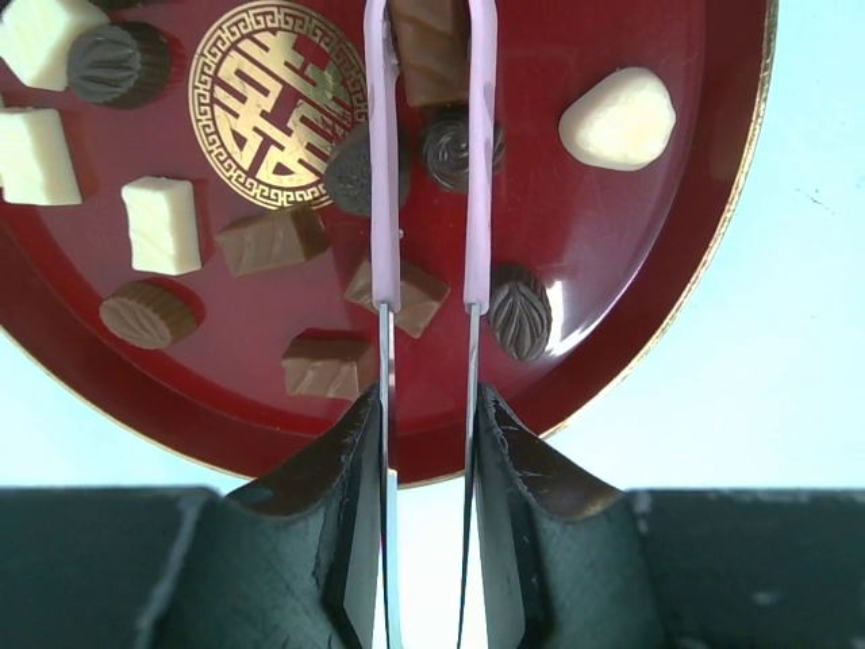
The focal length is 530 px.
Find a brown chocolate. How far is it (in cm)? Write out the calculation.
Location: (284, 237)
Opposite edges: (223, 251), (323, 228)
Span in the image = sqrt((323 - 223)**2 + (251 - 228)**2) = 103 px
Physical span ~ 3.8 cm
Distance from the camera = focal length * physical span / span in the image = 530 * 3.8 / 103 = 19.6 cm
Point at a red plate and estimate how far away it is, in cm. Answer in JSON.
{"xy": [206, 398], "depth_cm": 24.8}
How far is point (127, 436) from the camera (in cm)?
27.2
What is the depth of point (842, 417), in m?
0.204
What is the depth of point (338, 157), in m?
0.177
